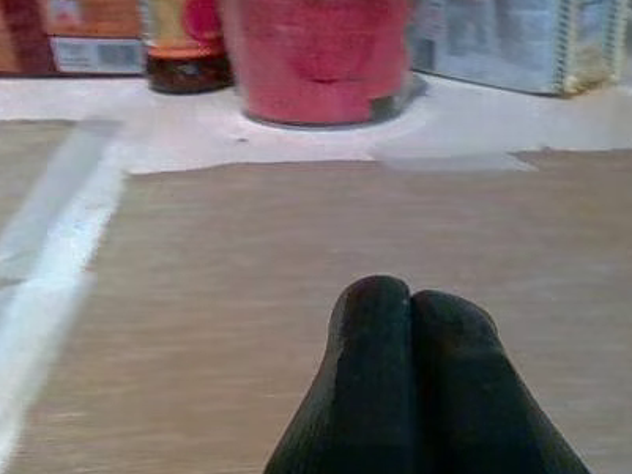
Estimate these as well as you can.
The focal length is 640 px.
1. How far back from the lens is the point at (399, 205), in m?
Approximately 0.269 m.
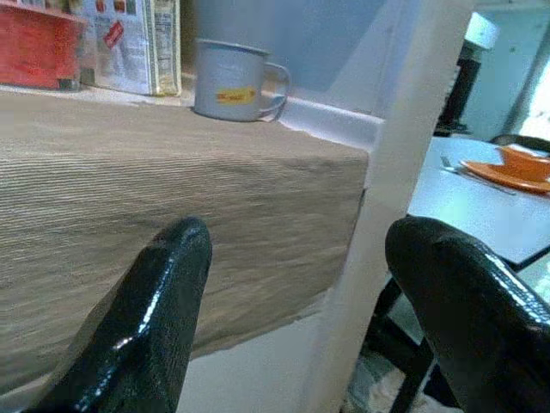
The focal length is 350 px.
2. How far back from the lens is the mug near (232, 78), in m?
Approximately 0.382 m.
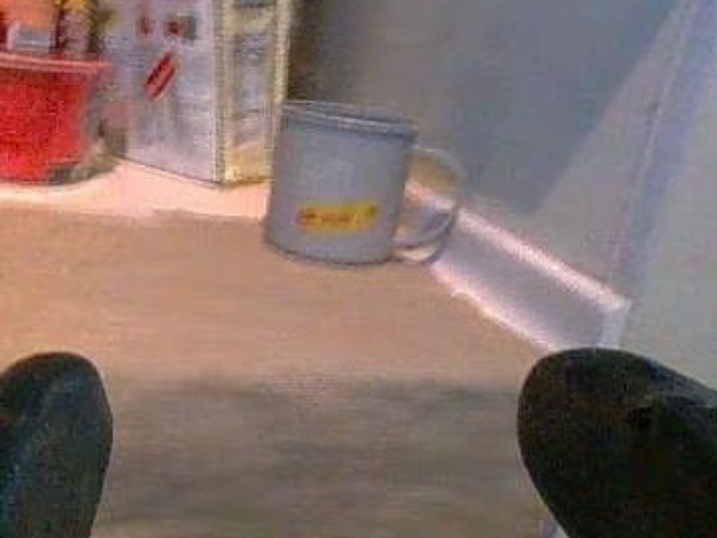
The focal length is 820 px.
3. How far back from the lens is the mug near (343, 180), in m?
Approximately 0.451 m.
